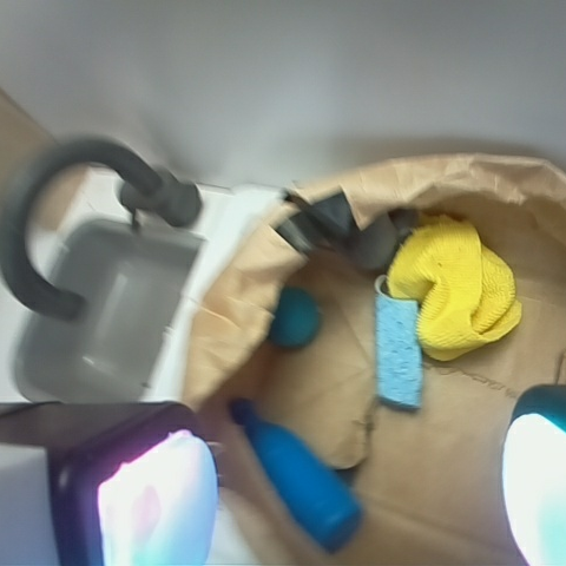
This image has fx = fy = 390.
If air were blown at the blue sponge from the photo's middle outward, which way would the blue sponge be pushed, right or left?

right

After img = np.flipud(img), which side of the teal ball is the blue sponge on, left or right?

right

